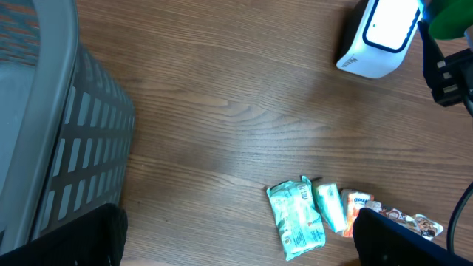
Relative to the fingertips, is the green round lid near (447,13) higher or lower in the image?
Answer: higher
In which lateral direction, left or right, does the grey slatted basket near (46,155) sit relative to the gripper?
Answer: left
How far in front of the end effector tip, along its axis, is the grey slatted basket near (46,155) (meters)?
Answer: 0.036 meters
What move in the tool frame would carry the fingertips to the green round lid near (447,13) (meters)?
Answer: 0.220 meters right, 0.075 meters up, 0.210 meters forward
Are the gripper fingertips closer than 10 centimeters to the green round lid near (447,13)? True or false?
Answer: false
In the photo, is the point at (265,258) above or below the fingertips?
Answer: below
